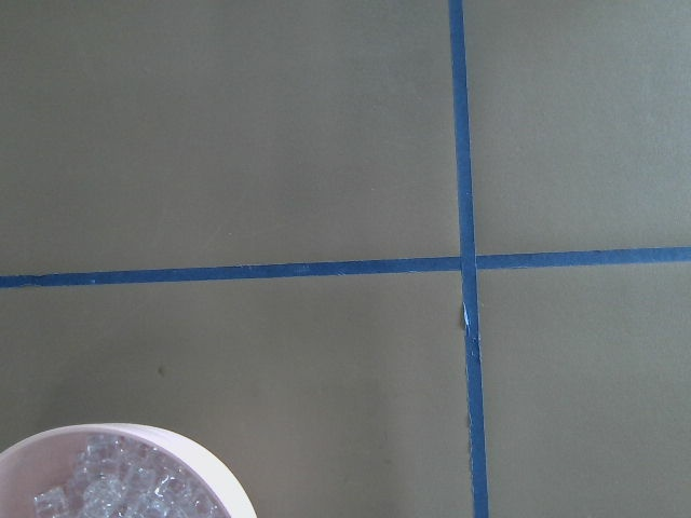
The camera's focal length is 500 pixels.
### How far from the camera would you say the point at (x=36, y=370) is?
0.394 m.

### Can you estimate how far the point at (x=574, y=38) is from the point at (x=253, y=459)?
0.389 m.

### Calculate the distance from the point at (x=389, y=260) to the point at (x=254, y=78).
0.179 m.

